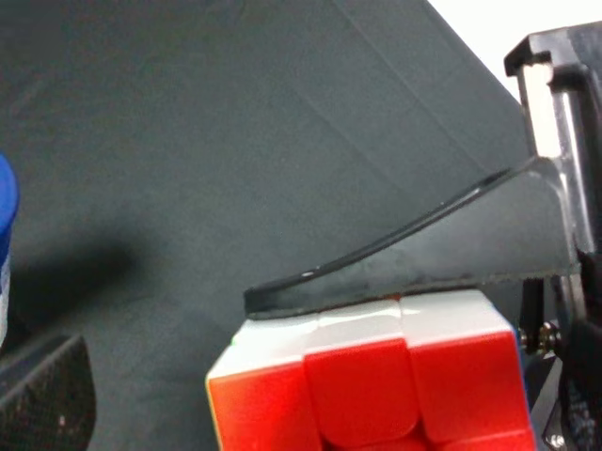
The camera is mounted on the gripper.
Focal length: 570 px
Given the point at x=457, y=142 and the point at x=149, y=88, return the one farther from the camera.
Answer: the point at x=457, y=142
Depth reading at the point at x=541, y=413?
Answer: ~0.477m
Is the camera closer to the point at x=372, y=106 than to the point at x=442, y=53?
Answer: yes
Tell me the distance between the camera and the point at x=323, y=85.
Answer: ~0.536m
